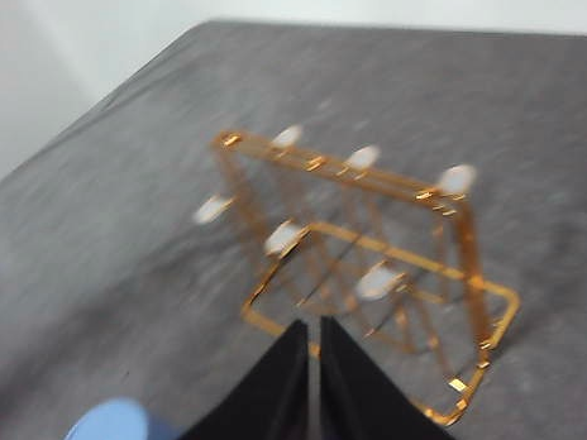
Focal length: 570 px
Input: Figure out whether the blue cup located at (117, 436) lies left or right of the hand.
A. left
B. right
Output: A
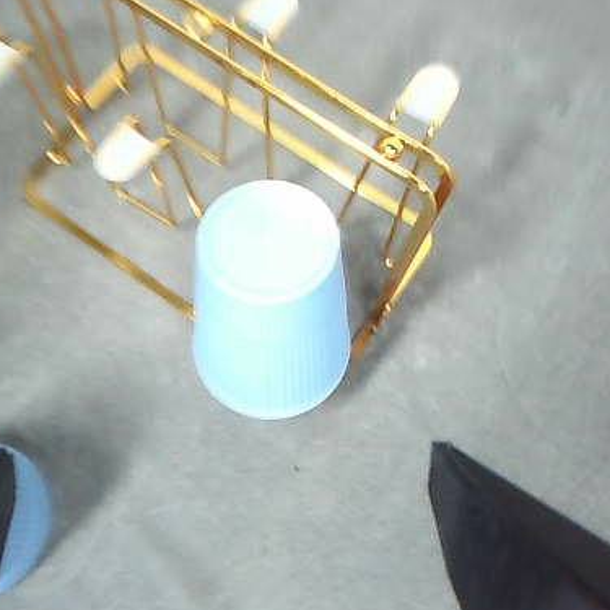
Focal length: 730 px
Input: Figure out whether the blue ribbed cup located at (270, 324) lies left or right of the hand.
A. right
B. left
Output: A
